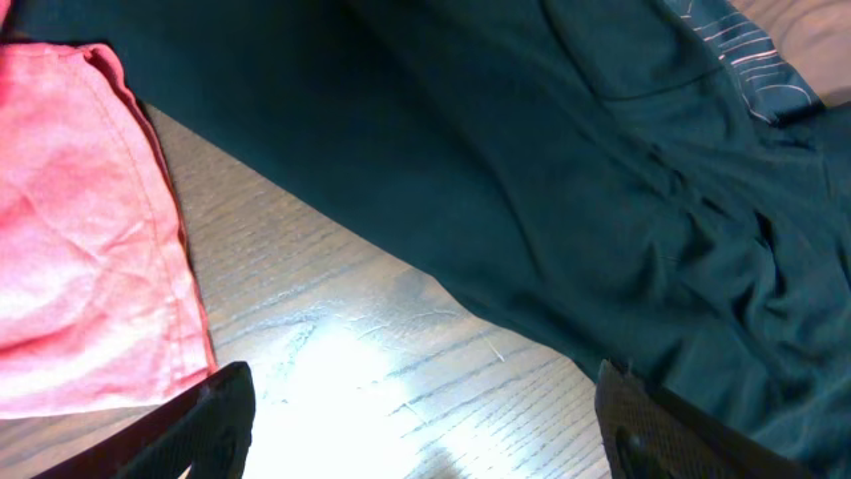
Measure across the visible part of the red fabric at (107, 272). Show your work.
Real size ≈ 19.5 cm
Opposite edges: (107, 48), (107, 407)
Size in pixels = 407 - 48 = 359 px
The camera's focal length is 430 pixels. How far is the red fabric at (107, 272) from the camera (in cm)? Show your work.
Distance from the camera = focal length · real size / size in pixels = 430 · 19.5 / 359 = 23.4 cm
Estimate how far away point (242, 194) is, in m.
0.240
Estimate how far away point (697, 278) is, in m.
0.265
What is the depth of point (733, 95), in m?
0.260
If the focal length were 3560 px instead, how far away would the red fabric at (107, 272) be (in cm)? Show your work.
Distance from the camera = focal length · real size / size in pixels = 3560 · 19.5 / 359 = 193.4 cm
